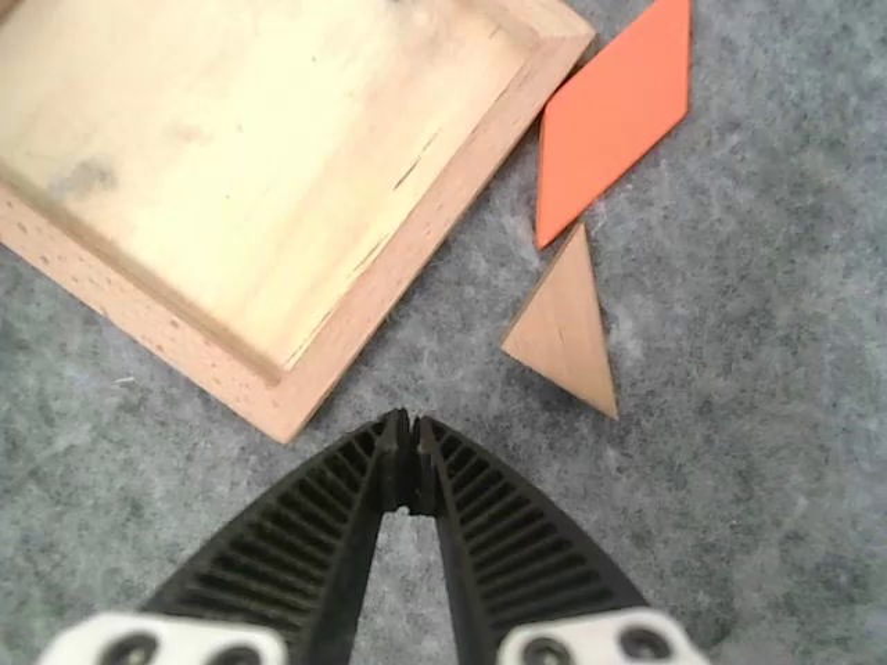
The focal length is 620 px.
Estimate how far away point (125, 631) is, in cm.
7.1
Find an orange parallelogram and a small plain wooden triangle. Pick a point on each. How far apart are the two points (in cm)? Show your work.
Orange parallelogram: at (614, 111), depth ≈ 14.9 cm
Small plain wooden triangle: at (566, 327), depth ≈ 14.9 cm
Gap in the image plane ≈ 5.3 cm
Depth gap = 14.9 − 14.9 = 0.0 cm
Distance = √(gap in the image plane² + depth gap²) = √(5.3² + 0.0²) = 5.3 cm
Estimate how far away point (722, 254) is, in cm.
16.1
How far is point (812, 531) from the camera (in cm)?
16.3
